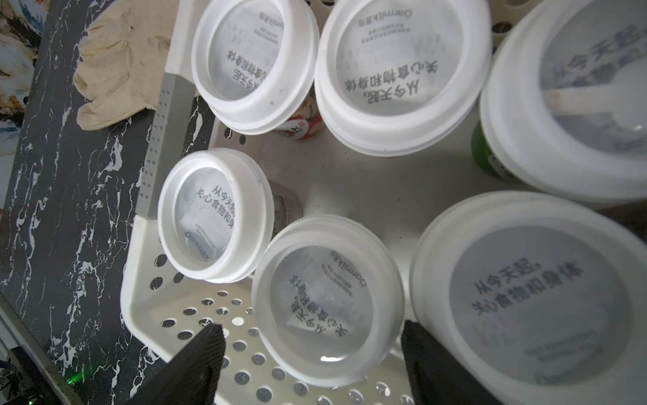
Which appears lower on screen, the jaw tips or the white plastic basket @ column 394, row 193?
the jaw tips
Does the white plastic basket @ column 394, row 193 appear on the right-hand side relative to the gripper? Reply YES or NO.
YES
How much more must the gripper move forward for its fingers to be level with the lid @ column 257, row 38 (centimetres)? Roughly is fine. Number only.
8
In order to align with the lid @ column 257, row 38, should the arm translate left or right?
left
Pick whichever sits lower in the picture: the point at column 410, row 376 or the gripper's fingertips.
the point at column 410, row 376
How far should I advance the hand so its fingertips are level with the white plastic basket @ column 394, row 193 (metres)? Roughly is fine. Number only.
0.09
